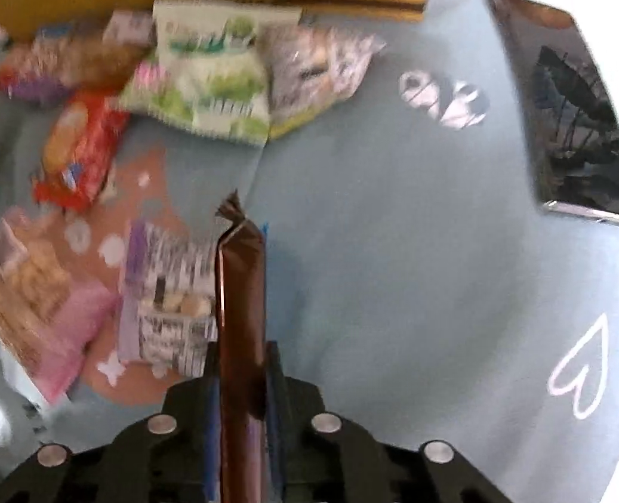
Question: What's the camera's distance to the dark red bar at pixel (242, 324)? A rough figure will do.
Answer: 11 centimeters

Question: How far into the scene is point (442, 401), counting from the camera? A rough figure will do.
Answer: 15 centimeters

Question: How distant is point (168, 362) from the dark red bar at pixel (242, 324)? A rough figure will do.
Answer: 7 centimeters

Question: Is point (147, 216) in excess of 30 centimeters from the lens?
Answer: no

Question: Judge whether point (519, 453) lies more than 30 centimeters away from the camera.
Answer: no

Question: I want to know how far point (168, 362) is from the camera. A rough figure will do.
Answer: 16 centimeters

